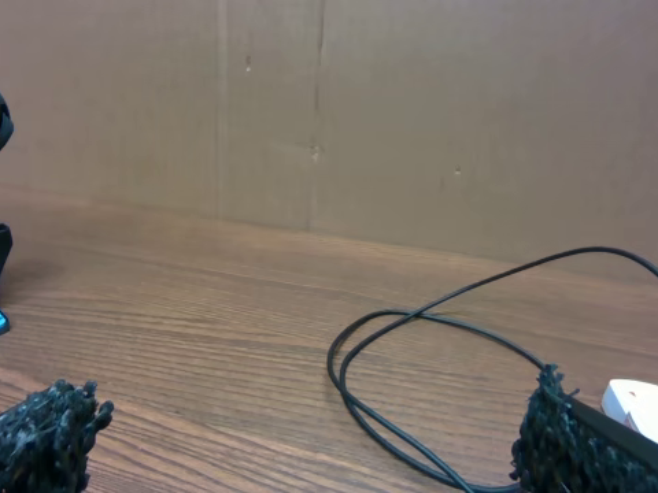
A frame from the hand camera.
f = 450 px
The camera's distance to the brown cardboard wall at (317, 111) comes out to 59.7 centimeters.
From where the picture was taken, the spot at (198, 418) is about 32.9 centimeters away.
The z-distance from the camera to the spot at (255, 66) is 59.3 centimeters.
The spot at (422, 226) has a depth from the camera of 62.2 centimeters.
